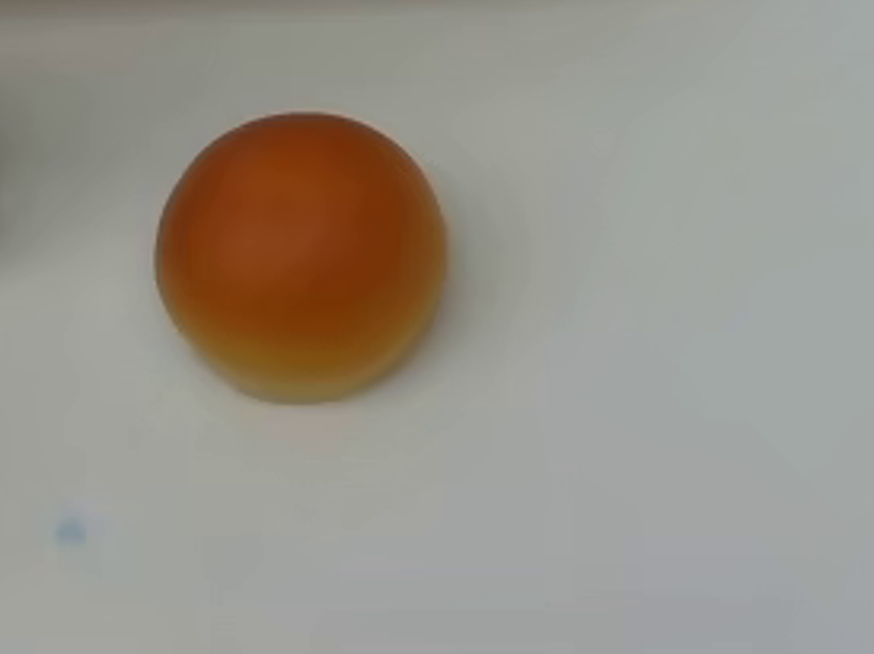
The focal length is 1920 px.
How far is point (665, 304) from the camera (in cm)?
45.6
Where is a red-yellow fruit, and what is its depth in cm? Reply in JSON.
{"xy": [301, 244], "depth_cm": 41.9}
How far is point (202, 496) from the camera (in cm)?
42.9
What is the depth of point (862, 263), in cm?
46.2
